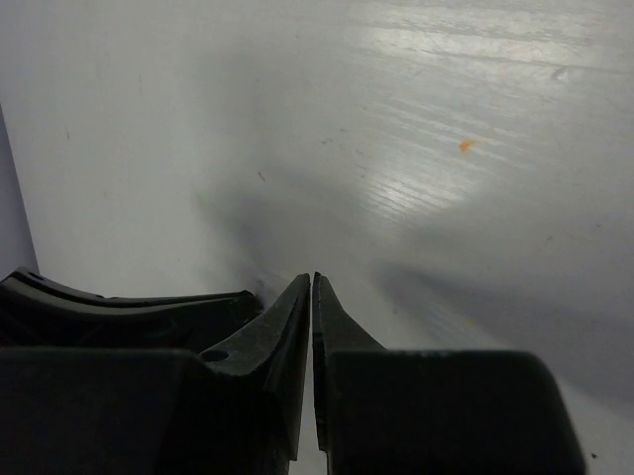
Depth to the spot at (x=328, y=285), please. 0.129 m
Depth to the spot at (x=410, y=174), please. 0.147 m
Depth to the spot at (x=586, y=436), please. 0.130 m
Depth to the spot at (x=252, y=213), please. 0.217 m
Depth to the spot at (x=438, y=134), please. 0.136 m
